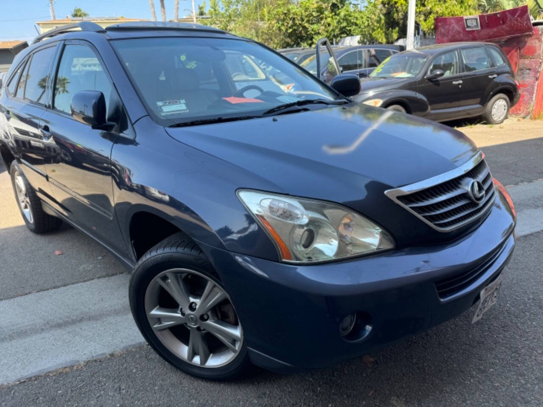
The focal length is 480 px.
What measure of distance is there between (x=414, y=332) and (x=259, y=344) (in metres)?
0.64

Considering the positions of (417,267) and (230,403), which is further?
(230,403)

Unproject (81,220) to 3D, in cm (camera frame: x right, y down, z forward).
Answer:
(-130, 11, 331)

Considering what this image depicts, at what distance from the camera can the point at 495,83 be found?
9.34 m

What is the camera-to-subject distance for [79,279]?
3.74 metres

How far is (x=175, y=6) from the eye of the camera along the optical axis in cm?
3981

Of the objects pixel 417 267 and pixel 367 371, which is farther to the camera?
pixel 367 371

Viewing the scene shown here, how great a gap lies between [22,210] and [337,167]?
13.1 feet

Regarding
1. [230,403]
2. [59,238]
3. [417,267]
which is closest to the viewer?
[417,267]

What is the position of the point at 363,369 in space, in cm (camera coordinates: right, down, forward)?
(47, 85, 247)

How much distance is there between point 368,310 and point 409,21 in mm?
14236

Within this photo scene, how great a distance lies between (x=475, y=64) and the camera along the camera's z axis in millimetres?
9281

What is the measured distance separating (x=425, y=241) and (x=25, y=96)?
12.2ft

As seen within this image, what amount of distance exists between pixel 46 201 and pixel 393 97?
6.19 m

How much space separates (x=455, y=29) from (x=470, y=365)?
10459 mm

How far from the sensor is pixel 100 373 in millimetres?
2584

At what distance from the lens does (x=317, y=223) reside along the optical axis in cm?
193

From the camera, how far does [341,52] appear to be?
37.9 feet

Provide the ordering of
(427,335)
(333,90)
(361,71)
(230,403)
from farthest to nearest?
(361,71)
(333,90)
(427,335)
(230,403)

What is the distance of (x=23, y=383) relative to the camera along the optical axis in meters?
2.55

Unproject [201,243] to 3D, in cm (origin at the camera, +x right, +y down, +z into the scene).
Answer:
(-30, 17, 206)

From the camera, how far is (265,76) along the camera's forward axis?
3.41m

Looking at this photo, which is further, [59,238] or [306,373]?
[59,238]
